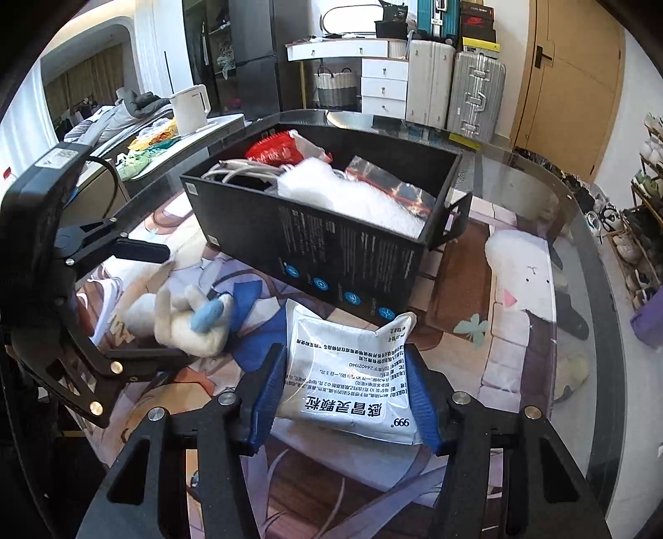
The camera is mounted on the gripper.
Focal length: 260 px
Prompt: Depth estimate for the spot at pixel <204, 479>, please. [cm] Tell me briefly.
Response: Maybe 4.2 centimeters.

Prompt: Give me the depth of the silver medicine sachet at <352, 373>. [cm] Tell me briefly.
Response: Close to 11.5 centimeters.

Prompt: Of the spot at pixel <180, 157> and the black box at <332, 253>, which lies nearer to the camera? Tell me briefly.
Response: Looks like the black box at <332, 253>.

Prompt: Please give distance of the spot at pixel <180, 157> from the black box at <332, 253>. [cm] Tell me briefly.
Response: The distance is about 95.2 centimeters.

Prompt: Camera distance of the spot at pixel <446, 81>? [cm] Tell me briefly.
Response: Maybe 116.1 centimeters.

